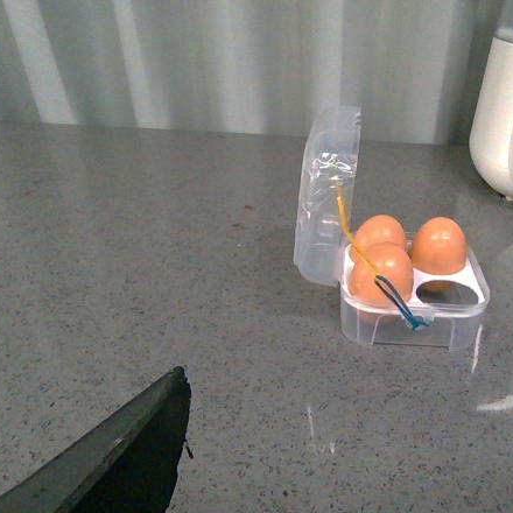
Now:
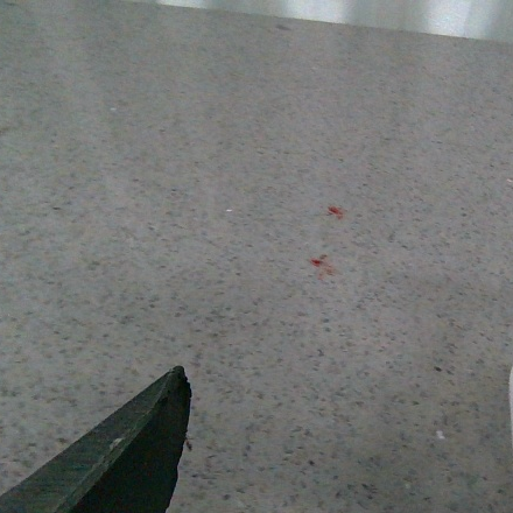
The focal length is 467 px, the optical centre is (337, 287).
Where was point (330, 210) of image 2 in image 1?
[245, 207]
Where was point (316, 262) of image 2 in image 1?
[235, 225]
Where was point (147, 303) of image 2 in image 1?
[135, 241]
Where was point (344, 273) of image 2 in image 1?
[251, 228]
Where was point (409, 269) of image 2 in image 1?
[289, 226]
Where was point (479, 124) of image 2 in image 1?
hidden
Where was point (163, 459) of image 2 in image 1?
on the gripper
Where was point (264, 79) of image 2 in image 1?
[208, 158]
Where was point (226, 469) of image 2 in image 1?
[180, 290]
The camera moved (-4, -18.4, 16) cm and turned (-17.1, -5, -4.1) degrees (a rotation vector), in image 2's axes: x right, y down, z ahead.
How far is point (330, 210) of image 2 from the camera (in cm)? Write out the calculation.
Match in image 1: (245, 207)
Lens distortion: small
With the camera's turn undone = (245, 207) rotated by (17.1, 5, 4.1) degrees = (291, 47)
Parallax in y = 47 - 210 = -163 px
Pixels from centre = 47 - 287 = -240 px
Depth = (focal length * move down - pixels from centre * move ahead) / parallax = (467 * (-18.4) - (-240) * 16) / (-163) = (-8592.8 - (-3840)) / (-163) = -4752.8 / (-163) = 29.2 cm
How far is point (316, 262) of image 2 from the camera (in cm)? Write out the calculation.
Match in image 1: (235, 225)
Lens distortion: small
With the camera's turn undone = (235, 225) rotated by (17.1, 5, 4.1) degrees = (280, 68)
Parallax in y = 68 - 262 = -194 px
Pixels from centre = 68 - 287 = -219 px
Depth = (focal length * move down - pixels from centre * move ahead) / parallax = (467 * (-18.4) - (-219) * 16) / (-194) = (-8592.8 - (-3504)) / (-194) = -5088.8 / (-194) = 26.2 cm
